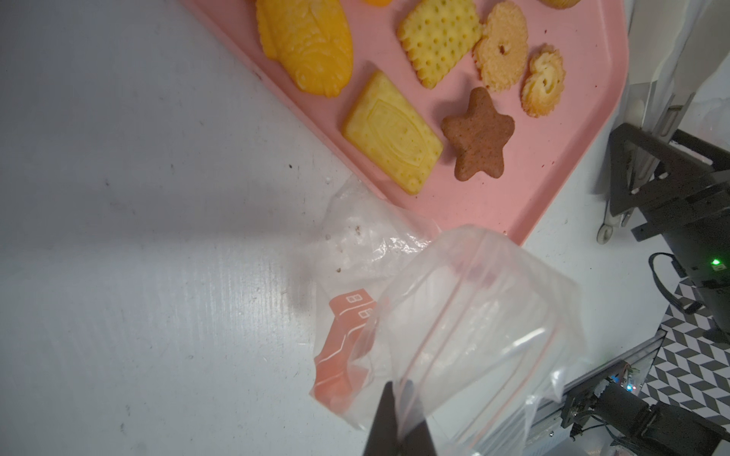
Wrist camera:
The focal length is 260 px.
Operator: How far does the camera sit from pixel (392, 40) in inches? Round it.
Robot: around 5 inches
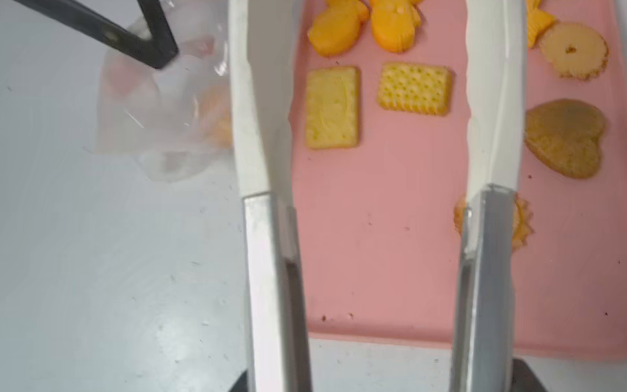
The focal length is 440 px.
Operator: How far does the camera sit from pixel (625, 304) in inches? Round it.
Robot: around 9 inches
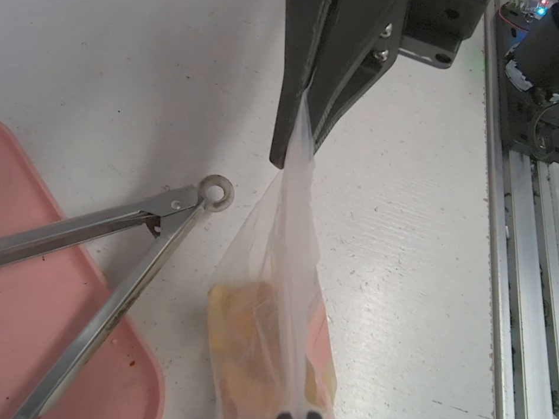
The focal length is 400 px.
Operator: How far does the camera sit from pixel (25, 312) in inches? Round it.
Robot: around 8 inches
